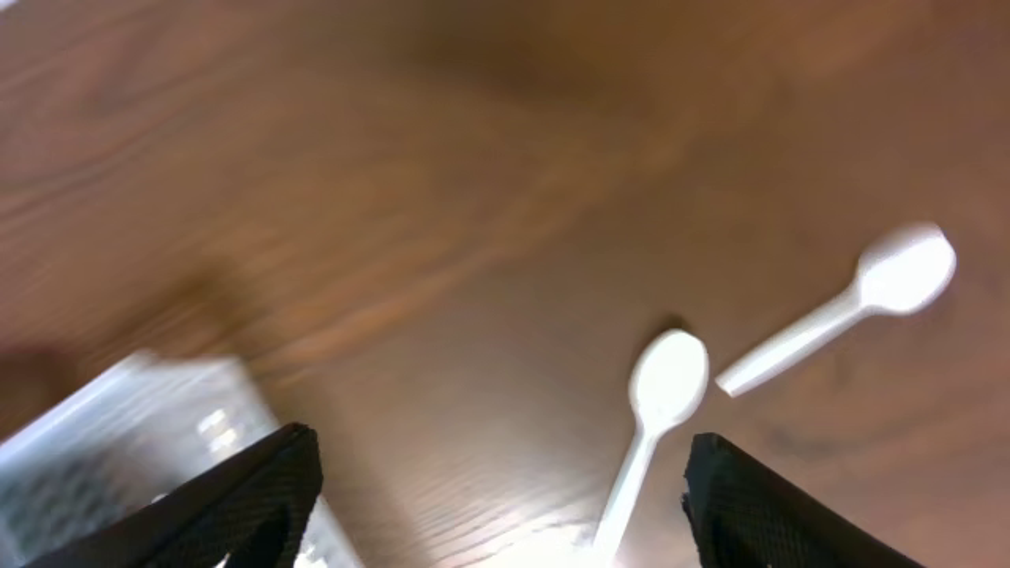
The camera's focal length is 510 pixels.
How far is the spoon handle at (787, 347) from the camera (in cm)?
32.0
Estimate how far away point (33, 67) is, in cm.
36.8
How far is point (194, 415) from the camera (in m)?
0.350
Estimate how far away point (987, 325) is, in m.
0.316
